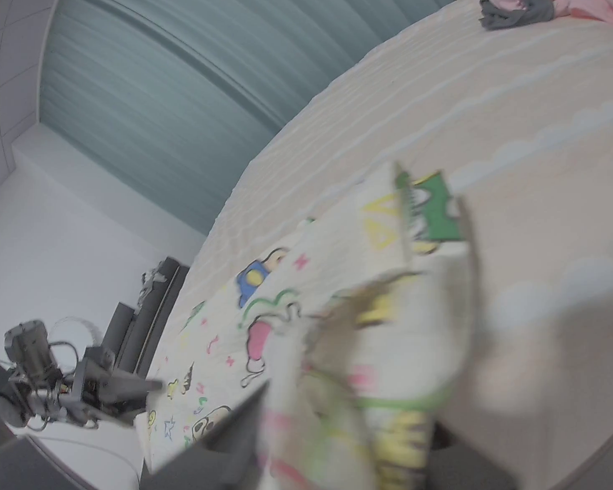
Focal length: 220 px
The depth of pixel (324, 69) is 110 cm.
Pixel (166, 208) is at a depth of 215 cm.
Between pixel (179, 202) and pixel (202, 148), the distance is 74 cm.
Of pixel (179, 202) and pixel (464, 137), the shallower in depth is pixel (464, 137).
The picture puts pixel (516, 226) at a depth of 7 cm.
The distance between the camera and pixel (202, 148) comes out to 159 cm.
